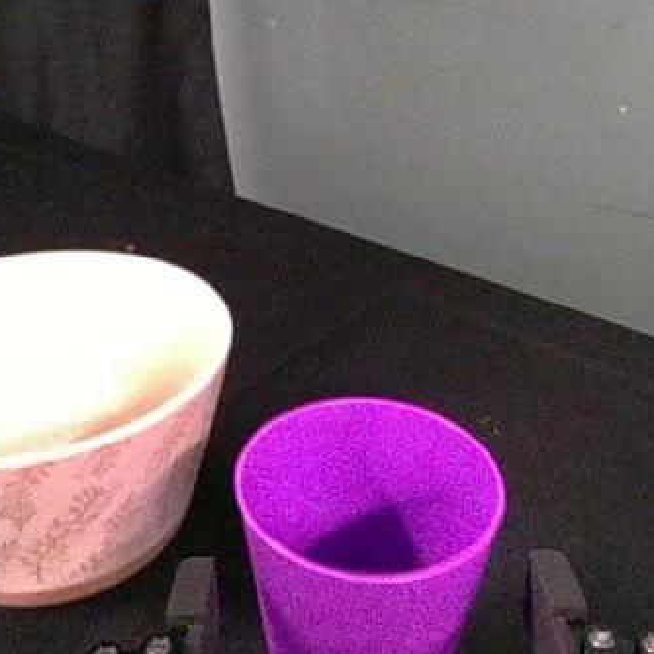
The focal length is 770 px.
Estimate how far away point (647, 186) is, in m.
0.68
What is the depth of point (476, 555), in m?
0.16
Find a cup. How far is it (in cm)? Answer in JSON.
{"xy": [369, 500], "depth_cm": 21.7}
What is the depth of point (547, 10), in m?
0.68
